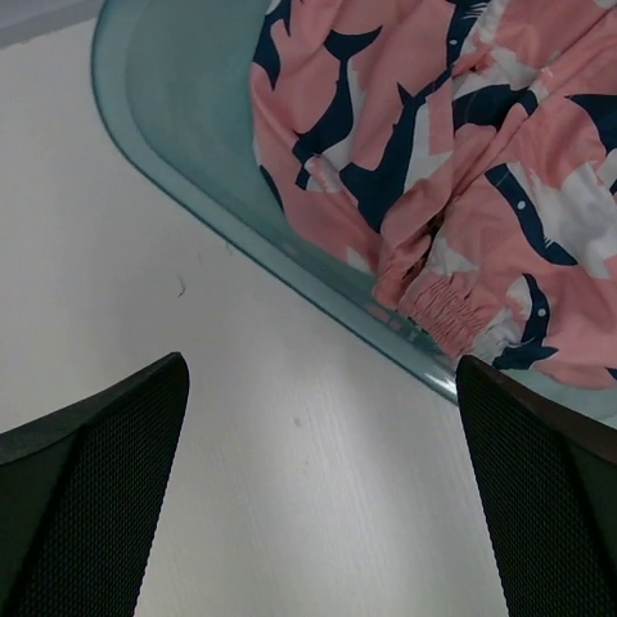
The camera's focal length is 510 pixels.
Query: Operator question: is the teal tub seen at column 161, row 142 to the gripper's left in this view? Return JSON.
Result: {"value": true}
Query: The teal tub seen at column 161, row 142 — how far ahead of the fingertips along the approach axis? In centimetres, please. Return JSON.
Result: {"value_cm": 16.3}
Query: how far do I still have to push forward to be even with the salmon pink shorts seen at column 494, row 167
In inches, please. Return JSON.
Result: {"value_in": 5.4}
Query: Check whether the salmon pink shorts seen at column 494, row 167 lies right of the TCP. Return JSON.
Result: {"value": true}
